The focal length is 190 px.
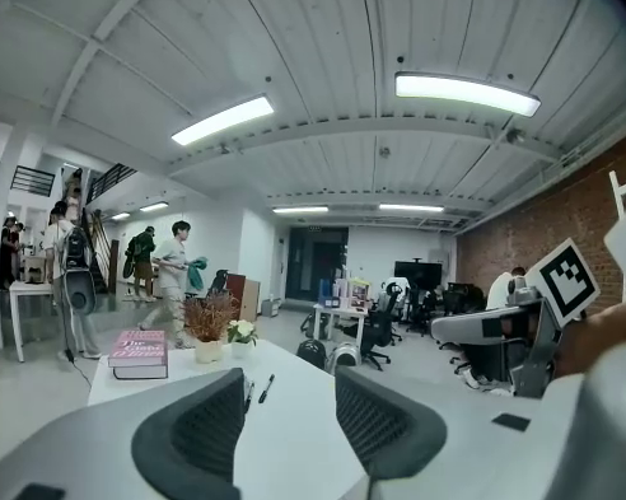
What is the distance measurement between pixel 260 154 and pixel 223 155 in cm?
55.0

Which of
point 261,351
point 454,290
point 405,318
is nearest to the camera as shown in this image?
point 261,351

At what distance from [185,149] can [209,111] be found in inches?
38.75

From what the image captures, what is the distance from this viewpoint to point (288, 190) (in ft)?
12.988

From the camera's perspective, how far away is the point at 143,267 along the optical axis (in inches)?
107.41

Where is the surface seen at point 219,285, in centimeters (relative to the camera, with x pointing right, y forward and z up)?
(-153.8, 288.1, -56.7)

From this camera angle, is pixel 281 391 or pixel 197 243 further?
pixel 197 243

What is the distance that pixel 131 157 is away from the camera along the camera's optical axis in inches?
82.39

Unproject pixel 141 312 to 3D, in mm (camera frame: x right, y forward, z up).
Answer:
(-2883, 2377, -986)

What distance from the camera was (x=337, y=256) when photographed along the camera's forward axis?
481.1 centimetres

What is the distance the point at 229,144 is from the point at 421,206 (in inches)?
129.78

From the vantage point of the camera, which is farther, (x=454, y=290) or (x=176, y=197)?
(x=176, y=197)

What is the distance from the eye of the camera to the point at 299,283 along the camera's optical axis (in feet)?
15.756

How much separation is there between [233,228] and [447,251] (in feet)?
16.588

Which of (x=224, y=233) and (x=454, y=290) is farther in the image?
(x=224, y=233)

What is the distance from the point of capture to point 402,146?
2.395m

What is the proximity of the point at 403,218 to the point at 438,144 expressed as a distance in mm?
2602

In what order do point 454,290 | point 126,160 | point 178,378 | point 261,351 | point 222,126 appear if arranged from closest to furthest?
point 178,378
point 261,351
point 222,126
point 126,160
point 454,290

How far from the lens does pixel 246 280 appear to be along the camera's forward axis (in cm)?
340.9

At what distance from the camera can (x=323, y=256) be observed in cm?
487.4

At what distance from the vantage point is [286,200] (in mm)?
4209

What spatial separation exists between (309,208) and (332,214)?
0.899 metres

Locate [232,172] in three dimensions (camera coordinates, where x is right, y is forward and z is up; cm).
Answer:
(-140.8, 319.0, 143.2)
